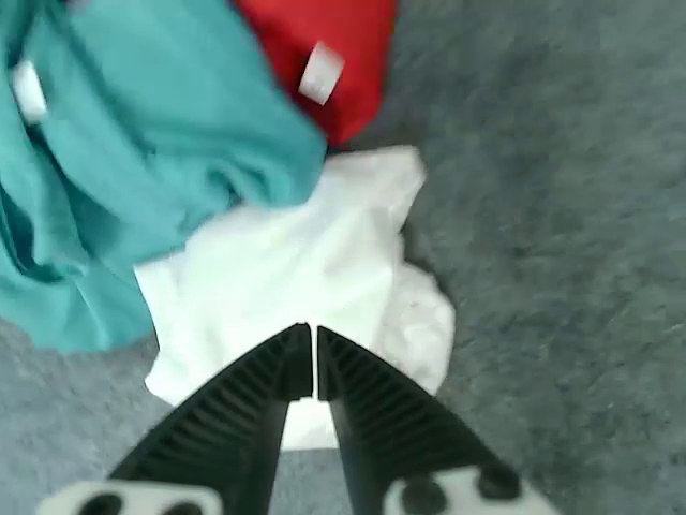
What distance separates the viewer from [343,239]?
21.2cm

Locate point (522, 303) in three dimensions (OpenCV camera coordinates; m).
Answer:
(0.093, 0.024, 0.241)

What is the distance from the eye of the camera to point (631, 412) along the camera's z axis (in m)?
0.26

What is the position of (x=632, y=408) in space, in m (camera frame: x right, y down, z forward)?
(0.156, 0.080, 0.254)

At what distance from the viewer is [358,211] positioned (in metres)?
0.21

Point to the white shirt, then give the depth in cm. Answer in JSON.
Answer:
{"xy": [312, 269], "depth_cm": 21.7}

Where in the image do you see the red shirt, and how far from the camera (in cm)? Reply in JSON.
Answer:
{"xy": [323, 54], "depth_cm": 19.6}

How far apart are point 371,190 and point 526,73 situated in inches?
3.24

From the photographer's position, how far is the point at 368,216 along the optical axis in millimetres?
211

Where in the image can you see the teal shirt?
(140, 161)

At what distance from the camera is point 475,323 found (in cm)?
24.5

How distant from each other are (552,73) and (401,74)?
0.209ft

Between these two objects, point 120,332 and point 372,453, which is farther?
point 120,332

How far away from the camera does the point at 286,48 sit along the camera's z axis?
7.66 inches

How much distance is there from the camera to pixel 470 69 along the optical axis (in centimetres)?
20.9

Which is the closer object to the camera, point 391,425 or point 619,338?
point 391,425

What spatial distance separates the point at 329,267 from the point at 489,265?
0.08 metres

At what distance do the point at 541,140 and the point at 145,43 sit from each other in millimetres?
165

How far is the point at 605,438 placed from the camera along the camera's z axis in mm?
260
